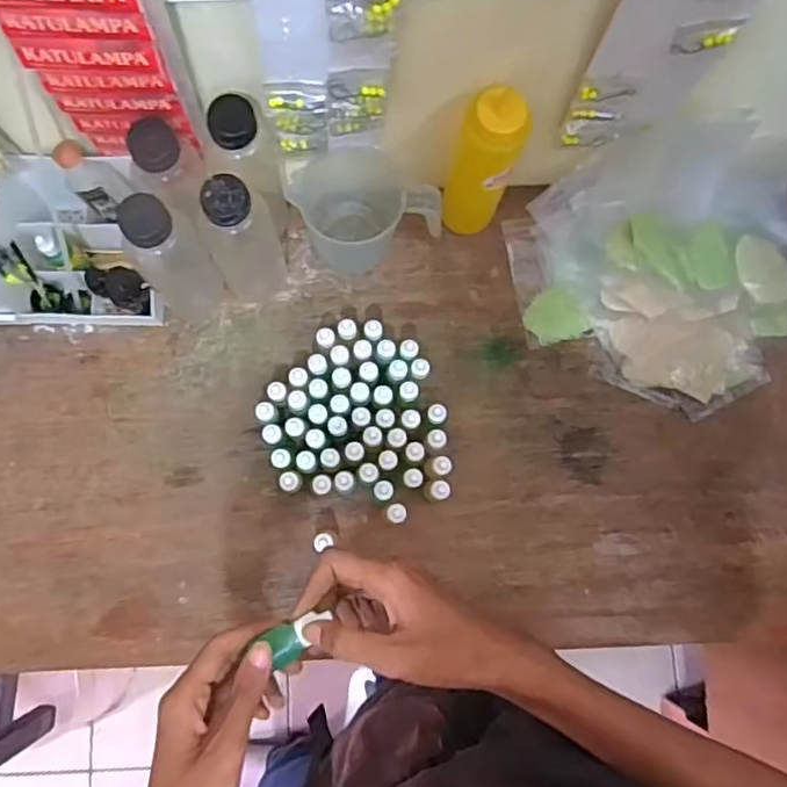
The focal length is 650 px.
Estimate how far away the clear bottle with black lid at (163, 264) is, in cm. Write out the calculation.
Endpoints: (127, 196), (211, 314)
Actual size ≈ 13.6 cm
Size in the image = √((211 - 127)² + (314 - 196)²) = 145 px
Depth = focal length × actual size / size in the image = 650 × 13.6 / 145 = 61.0 cm
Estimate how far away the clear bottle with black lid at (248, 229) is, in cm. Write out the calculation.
Endpoints: (215, 173), (267, 298)
Actual size ≈ 13.0 cm
Size in the image = √((267 - 215)² + (298 - 173)²) = 135 px
Depth = focal length × actual size / size in the image = 650 × 13.0 / 135 = 62.6 cm
